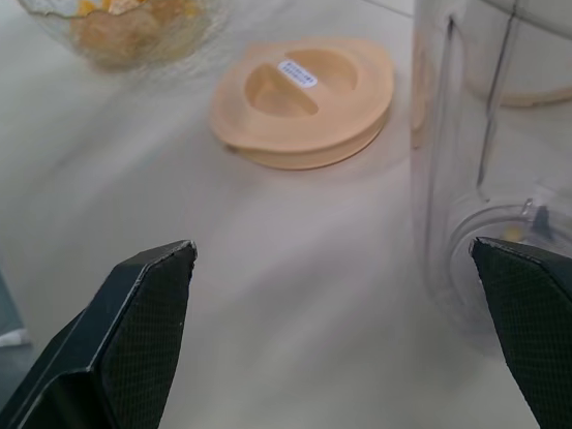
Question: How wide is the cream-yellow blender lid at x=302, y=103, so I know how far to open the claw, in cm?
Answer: 12.2 cm

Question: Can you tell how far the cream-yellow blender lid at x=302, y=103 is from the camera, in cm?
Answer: 28.9 cm

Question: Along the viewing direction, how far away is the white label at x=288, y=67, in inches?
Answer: 11.6 in

